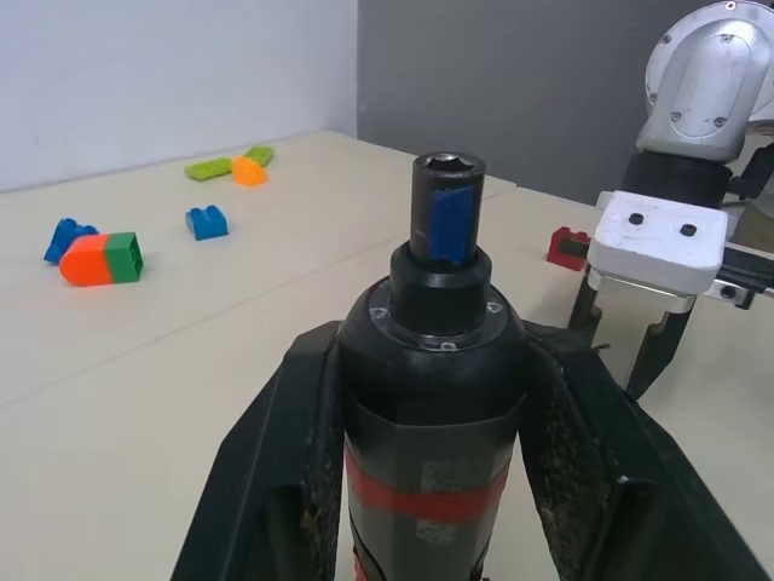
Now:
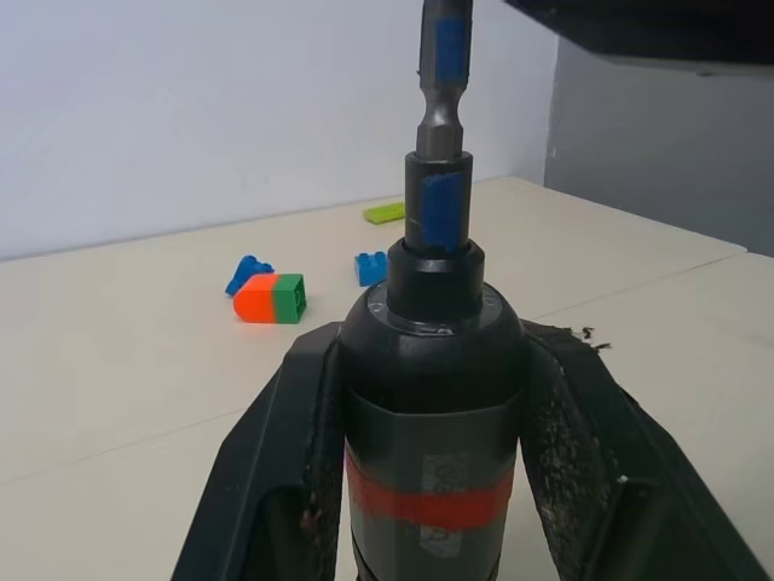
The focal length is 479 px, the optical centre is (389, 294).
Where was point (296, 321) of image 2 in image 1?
[136, 279]
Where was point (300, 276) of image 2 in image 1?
[133, 234]
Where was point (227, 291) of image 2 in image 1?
[46, 258]
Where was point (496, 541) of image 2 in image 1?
on the gripper
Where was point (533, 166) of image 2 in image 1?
[346, 119]
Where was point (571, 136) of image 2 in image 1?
[378, 91]
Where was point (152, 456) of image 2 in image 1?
[5, 424]
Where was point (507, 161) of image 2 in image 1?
[322, 115]
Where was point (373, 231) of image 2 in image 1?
[197, 187]
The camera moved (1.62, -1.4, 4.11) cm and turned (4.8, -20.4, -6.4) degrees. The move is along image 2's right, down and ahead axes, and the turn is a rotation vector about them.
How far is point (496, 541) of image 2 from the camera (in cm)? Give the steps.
Match in image 1: it moves with the camera, so can't triangulate
Depth ~ 9.3 cm
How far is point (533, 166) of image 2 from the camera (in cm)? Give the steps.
Match in image 1: (346, 119)
Lens distortion: small
Without the rotation = (346, 119) rotated by (-4.8, 20.4, 6.4) degrees = (537, 164)
Parallax in x = 537 - 533 = 4 px, too small to triangulate
Depth ~ 78.9 cm
